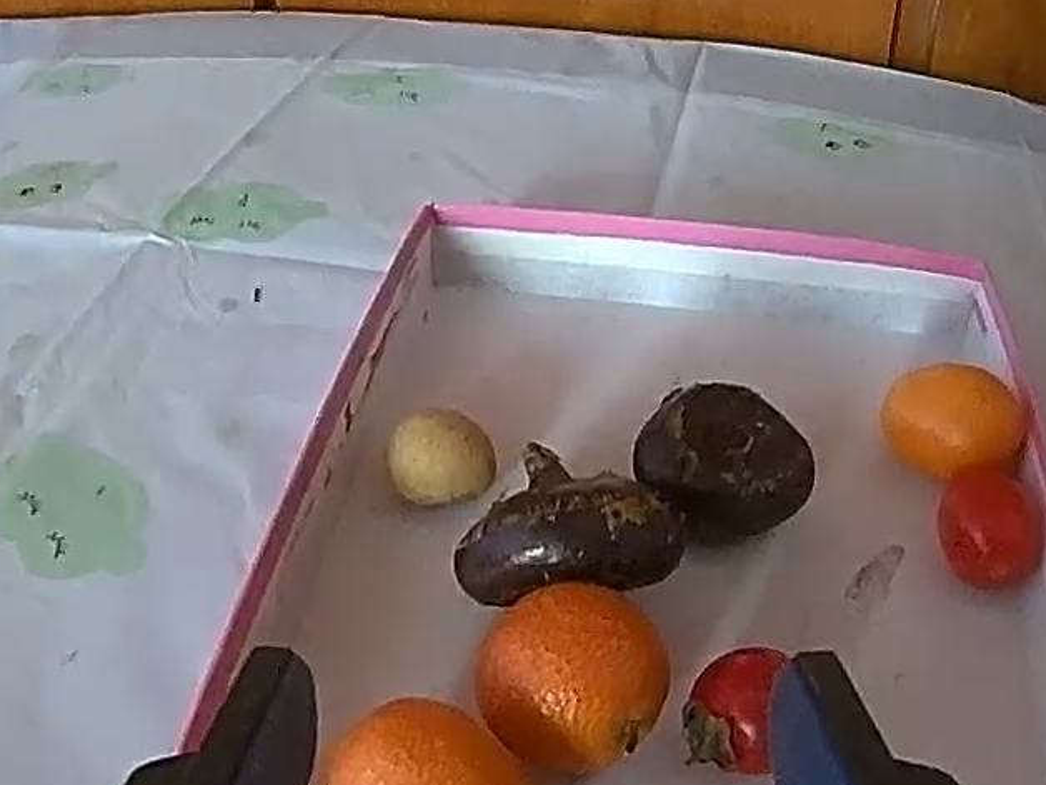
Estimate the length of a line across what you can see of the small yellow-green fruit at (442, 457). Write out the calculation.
Actual size ≈ 2.8 cm
Edge pixels: (387, 457), (495, 457)
Size in pixels = 495 - 387 = 108 px
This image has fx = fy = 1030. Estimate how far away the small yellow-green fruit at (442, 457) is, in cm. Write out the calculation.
Depth = focal length × actual size / size in pixels = 1030 × 2.8 / 108 = 26.7 cm
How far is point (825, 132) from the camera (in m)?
0.448
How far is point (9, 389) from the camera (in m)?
0.317
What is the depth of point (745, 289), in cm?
33.5
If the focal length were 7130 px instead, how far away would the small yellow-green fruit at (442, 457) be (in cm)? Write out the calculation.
Depth = focal length × actual size / size in pixels = 7130 × 2.8 / 108 = 184.9 cm
